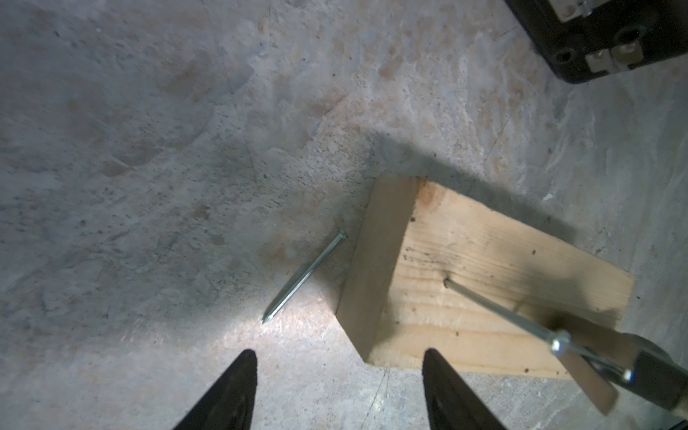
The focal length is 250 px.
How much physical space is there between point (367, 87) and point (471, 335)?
0.427ft

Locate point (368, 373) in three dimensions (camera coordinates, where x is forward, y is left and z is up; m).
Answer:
(0.151, -0.015, -0.093)

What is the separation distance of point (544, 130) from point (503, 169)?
0.047 m

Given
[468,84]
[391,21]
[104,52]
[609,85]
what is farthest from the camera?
[609,85]

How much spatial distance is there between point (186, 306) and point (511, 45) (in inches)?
9.35

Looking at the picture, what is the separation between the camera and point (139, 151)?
0.323 feet

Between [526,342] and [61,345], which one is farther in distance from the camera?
[526,342]

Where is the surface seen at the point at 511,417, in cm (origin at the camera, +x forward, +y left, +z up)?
(21.6, -14.8, -16.7)

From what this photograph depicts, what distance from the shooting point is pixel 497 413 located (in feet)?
0.679

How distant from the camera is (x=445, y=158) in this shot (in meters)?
0.155

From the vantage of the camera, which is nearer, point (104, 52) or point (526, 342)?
point (104, 52)

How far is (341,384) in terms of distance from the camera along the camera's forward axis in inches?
5.72

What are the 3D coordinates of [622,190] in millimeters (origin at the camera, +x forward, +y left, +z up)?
(236, -262, 22)

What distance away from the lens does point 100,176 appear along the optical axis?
0.095 meters

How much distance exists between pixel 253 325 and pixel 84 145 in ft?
0.324

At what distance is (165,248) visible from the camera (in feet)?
0.345

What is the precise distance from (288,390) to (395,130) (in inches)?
5.79

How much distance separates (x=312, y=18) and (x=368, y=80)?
37mm

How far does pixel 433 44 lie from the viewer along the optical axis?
5.61 inches

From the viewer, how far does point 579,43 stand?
0.151 meters

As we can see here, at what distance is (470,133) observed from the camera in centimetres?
16.0

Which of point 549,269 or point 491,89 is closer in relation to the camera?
point 549,269

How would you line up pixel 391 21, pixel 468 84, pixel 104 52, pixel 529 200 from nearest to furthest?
pixel 104 52 < pixel 391 21 < pixel 468 84 < pixel 529 200
